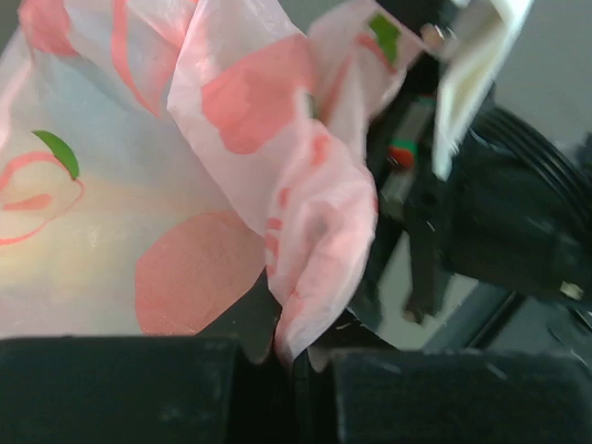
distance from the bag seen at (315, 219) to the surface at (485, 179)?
7.6 cm

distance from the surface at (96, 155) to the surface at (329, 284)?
22.9 cm

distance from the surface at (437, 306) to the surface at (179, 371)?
16.2 cm

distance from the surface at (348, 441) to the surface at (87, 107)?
27.9 cm

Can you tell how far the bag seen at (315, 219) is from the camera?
10.7 cm

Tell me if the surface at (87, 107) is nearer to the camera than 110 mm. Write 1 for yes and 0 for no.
0

